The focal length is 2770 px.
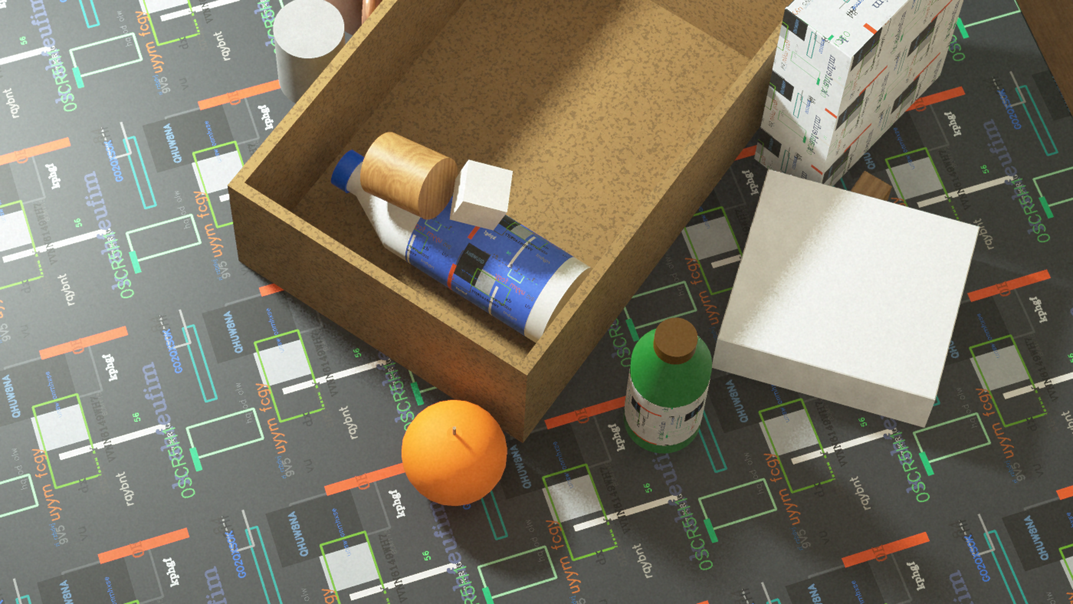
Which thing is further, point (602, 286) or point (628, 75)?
point (628, 75)

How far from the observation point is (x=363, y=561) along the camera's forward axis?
78.07 inches

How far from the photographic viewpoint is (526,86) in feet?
7.072

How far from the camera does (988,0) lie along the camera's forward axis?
2206mm

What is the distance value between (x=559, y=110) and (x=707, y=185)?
5.38 inches

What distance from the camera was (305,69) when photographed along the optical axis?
2.094m

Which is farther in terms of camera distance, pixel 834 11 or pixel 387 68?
pixel 387 68

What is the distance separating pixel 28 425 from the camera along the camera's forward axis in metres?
2.022

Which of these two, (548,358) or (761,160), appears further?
(761,160)

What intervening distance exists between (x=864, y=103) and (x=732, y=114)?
0.319 feet

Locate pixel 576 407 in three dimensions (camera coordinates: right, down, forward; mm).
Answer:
(30, 78, 2040)

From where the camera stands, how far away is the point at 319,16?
209.6 centimetres

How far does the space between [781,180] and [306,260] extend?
362 mm

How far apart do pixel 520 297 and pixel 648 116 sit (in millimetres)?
221

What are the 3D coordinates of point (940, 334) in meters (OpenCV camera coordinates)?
(0.295, 0.024, 2.018)

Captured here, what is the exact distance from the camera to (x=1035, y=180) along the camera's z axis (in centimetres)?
213.5

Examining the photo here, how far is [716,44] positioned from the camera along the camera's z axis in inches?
85.71
